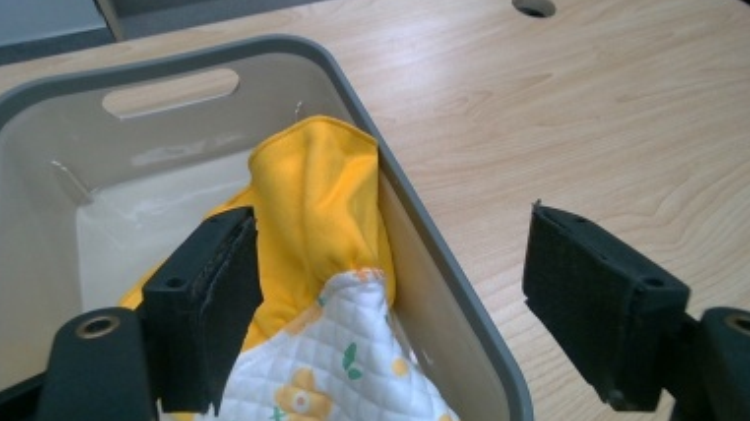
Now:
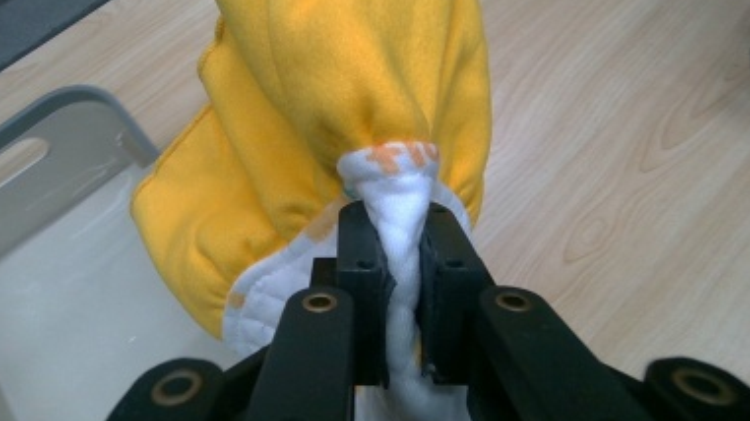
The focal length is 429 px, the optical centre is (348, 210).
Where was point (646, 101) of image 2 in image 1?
out of view
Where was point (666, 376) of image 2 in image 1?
on the gripper
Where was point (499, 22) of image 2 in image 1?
[678, 132]
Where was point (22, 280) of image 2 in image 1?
[144, 207]
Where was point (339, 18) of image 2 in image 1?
moved
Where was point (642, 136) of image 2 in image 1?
out of view
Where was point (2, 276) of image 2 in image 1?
[126, 197]
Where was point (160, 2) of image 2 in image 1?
[349, 19]
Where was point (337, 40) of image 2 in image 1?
moved
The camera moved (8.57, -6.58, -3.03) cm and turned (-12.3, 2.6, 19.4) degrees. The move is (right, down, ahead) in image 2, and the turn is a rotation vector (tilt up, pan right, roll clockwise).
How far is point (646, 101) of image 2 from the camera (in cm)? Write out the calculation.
In image 1: out of view, so can't triangulate
Depth by eye ≈ 34.1 cm
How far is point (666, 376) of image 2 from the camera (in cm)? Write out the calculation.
In image 1: it moves with the camera, so can't triangulate
Depth by eye ≈ 5.8 cm
